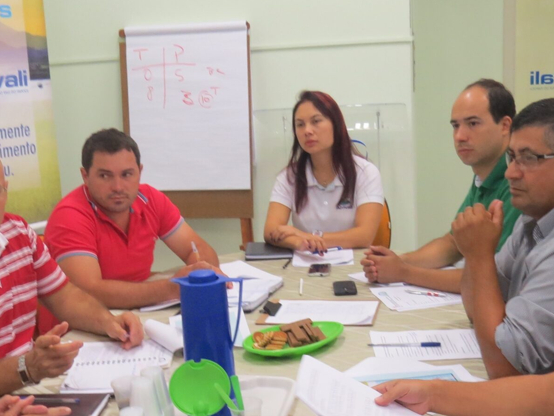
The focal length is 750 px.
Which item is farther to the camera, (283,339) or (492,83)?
(492,83)

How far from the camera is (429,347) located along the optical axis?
6.53 feet

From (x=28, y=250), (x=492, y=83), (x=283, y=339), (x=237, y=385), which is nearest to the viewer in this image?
(x=237, y=385)

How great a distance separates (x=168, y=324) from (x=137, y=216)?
1.08 meters

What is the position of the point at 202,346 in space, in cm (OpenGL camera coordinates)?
(-15, -29, -153)

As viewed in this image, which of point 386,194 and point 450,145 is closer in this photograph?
point 386,194

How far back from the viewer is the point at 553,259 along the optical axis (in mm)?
1932

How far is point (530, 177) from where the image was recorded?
7.19 feet

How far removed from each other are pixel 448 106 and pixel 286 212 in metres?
2.28

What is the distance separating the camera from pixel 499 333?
6.02 ft

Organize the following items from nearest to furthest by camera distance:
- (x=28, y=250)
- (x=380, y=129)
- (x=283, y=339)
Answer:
(x=283, y=339) → (x=28, y=250) → (x=380, y=129)

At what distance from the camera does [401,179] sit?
429 cm

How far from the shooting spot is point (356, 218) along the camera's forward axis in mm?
3622

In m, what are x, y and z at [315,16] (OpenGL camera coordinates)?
(0.20, 1.01, -4.17)

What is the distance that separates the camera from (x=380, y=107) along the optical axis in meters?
4.18

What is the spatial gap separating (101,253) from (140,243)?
0.20 metres

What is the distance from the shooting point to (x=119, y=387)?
1596 millimetres

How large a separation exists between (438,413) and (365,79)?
2865mm

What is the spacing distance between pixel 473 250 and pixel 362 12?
232cm

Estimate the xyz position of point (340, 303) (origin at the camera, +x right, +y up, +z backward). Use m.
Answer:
(0.21, -0.31, -2.42)

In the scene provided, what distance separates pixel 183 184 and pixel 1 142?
1090 mm

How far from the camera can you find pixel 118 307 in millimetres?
2562

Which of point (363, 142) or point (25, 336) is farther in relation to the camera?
point (363, 142)
